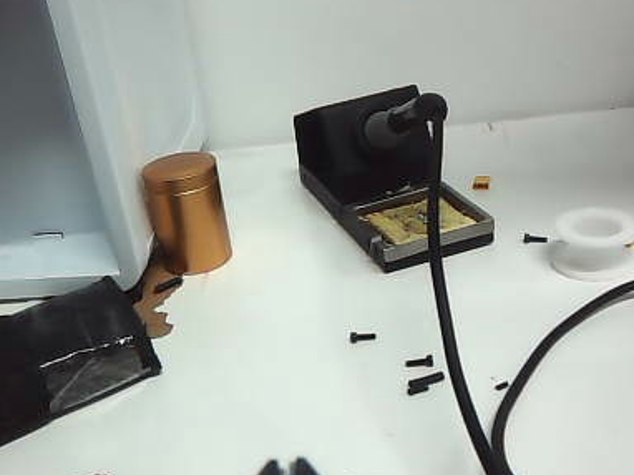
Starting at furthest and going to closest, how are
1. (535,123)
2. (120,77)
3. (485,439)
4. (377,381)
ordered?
(535,123), (120,77), (377,381), (485,439)

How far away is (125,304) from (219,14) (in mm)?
308

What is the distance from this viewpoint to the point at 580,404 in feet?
1.097

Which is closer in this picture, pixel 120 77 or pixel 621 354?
pixel 621 354

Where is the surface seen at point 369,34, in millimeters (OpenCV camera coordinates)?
(42, -164, 626)

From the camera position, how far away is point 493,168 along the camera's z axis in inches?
22.18

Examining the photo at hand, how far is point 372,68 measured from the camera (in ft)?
2.100

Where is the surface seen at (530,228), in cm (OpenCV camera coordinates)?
(13.2, -0.5, 47.7)

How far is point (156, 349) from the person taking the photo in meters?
0.400

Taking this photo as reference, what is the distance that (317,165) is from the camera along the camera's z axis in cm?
53.4

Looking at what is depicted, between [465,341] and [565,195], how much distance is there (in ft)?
0.581

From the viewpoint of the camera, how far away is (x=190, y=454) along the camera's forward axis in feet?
1.082

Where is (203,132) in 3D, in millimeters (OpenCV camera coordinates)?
(-97, -90, 643)

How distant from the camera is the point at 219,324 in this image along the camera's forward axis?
41.5 centimetres

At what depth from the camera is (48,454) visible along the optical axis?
337 millimetres

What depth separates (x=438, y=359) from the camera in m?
0.371

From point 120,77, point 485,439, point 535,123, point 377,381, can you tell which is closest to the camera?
point 485,439

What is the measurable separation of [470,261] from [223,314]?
0.481ft

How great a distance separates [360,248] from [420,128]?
0.089 metres

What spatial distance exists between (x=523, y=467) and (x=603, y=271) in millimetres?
153

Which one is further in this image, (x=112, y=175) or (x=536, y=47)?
(x=536, y=47)

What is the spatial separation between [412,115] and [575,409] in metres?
0.182

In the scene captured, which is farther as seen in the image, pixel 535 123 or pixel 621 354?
pixel 535 123
